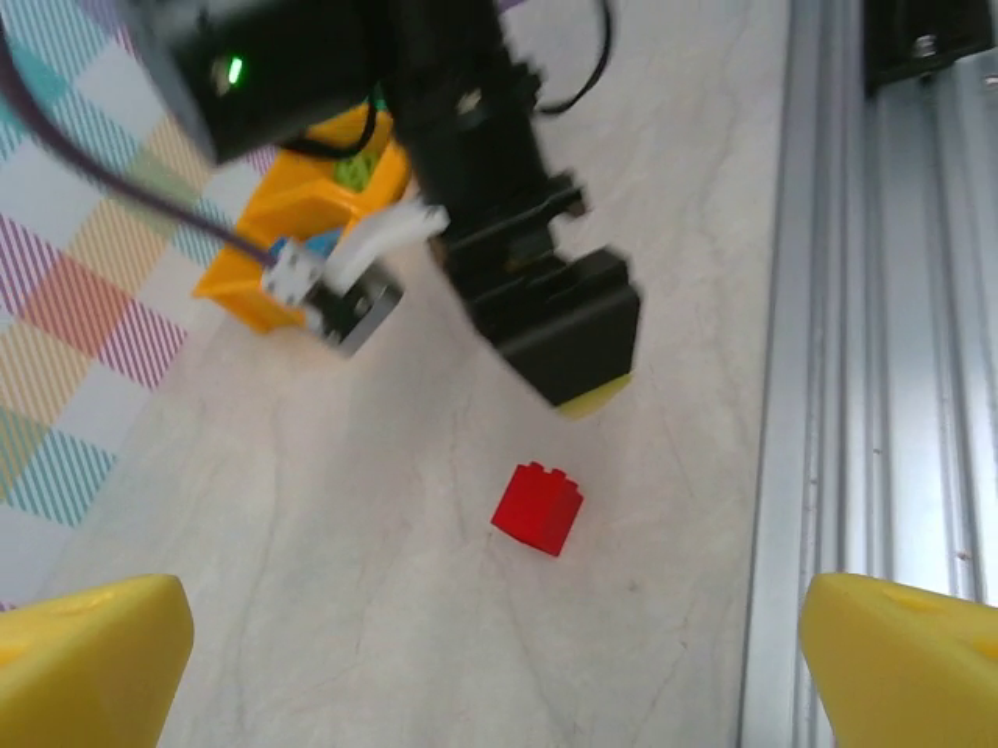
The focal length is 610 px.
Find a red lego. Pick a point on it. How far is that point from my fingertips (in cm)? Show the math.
Where the fingertips would meet: at (495, 607), depth ≈ 9.3 cm
Red lego: at (538, 507), depth ≈ 33.8 cm
Ahead = object depth - fingertip depth = 33.8 - 9.3 = 24.5 cm
Right of the fingertips ≈ 2.6 cm
Down from the fingertips ≈ 3.7 cm
Distance = √(ahead² + right² + down²) = √(24.5² + 2.6² + 3.7²) = 24.9 cm
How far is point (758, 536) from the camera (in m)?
0.299
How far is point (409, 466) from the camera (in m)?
0.451
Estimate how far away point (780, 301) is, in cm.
36.1
